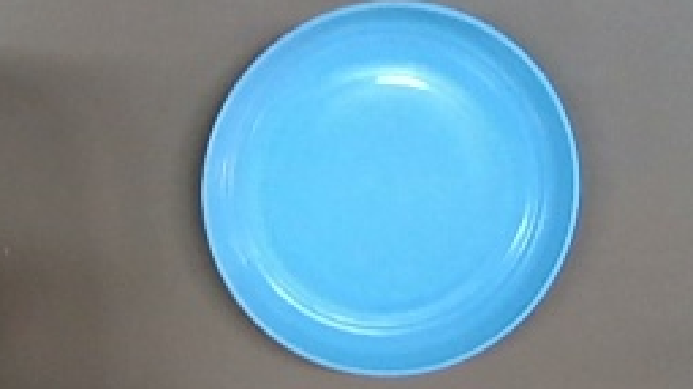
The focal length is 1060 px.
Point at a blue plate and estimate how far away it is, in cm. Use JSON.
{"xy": [392, 153], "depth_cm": 56.3}
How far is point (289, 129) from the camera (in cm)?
55.9
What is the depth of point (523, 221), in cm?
56.6
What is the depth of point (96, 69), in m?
0.56
